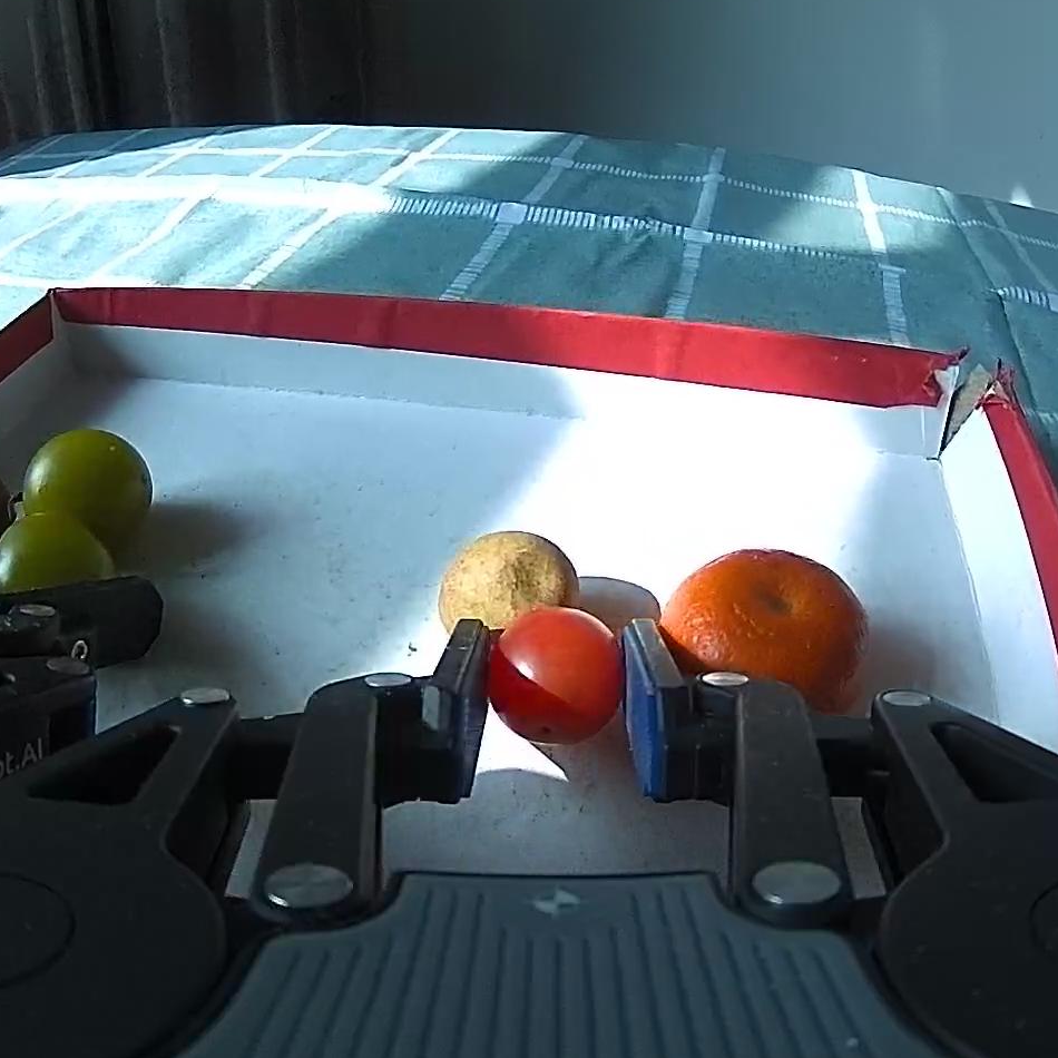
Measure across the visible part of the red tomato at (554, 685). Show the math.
Physical size: about 2.2 cm
Opposite edges: (552, 744), (558, 607)
Apparent size = sqrt((558 - 552)^2 + (744 - 607)^2) = 137 px
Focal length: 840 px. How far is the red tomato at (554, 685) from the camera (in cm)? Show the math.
Distance from the camera = focal length * physical size / apparent size = 840 * 2.2 / 137 = 13.5 cm
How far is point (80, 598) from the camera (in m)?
0.15
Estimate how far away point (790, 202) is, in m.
0.43
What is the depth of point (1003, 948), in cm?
4.5
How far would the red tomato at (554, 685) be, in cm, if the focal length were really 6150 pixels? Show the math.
Distance from the camera = focal length * physical size / apparent size = 6150 * 2.2 / 137 = 98.8 cm
